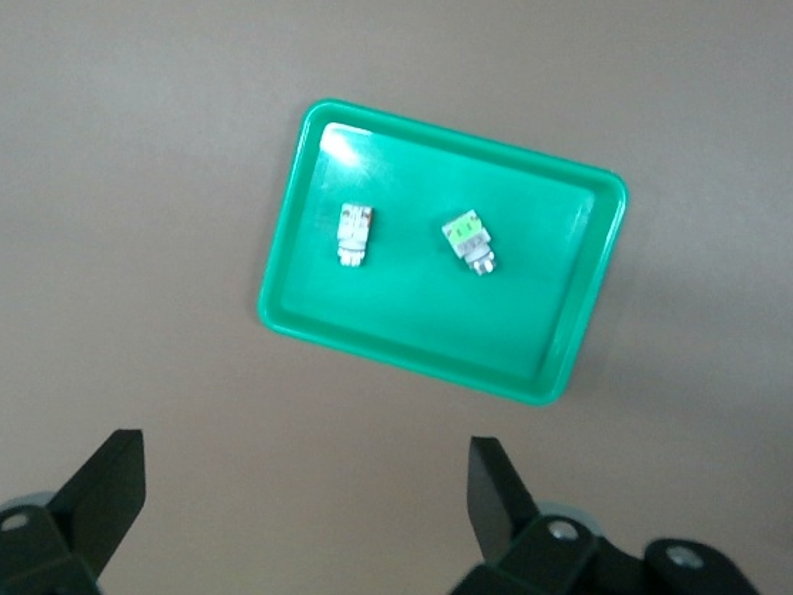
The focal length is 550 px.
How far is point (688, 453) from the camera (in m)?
0.602
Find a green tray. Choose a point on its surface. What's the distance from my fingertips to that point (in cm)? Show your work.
Where the fingertips would meet: at (307, 468), depth ~ 16.4 cm
Green tray: at (500, 332), depth ~ 60.2 cm
Ahead = object depth - fingertip depth = 60.2 - 16.4 = 43.8 cm
Right of the fingertips ~ 18.3 cm
Down from the fingertips ~ 1.7 cm
Distance = sqrt(ahead**2 + right**2 + down**2) = sqrt(43.8**2 + 18.3**2 + 1.7**2) = 47.5 cm
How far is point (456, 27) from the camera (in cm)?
56.3
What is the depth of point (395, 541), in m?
0.644
